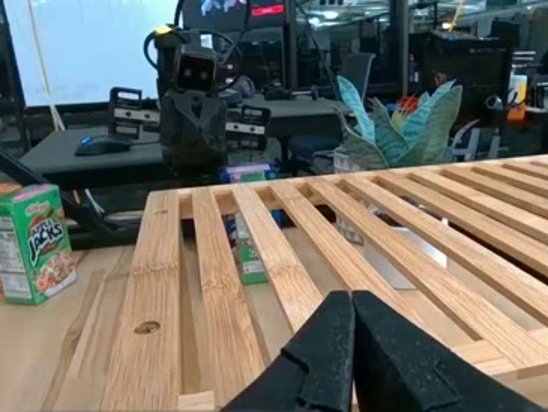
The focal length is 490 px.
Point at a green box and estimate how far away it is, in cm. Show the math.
Pixel: (24, 212)
Opposite edges: (19, 191), (42, 301)
Span in the image = sqrt((42 - 19)^2 + (301 - 191)^2) = 112 px
Physical span: about 12.9 cm
Distance = focal length * physical span / span in the image = 490 * 12.9 / 112 = 56.4 cm
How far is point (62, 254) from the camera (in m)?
0.593
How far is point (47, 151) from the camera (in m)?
1.220
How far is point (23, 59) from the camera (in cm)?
309.0
